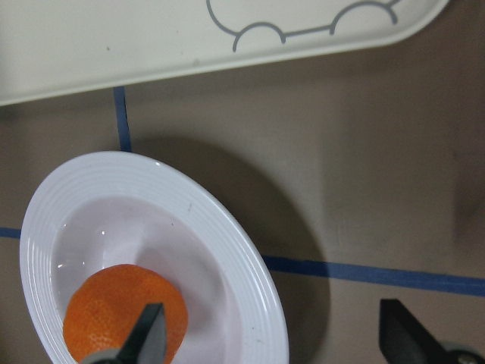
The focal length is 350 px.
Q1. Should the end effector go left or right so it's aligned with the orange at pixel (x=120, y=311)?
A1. Confirmed: left.

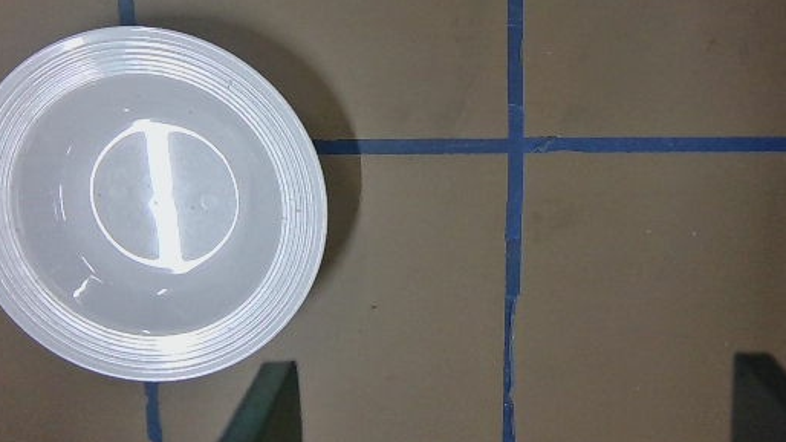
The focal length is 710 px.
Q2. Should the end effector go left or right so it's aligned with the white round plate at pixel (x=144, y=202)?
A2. Confirmed: left.

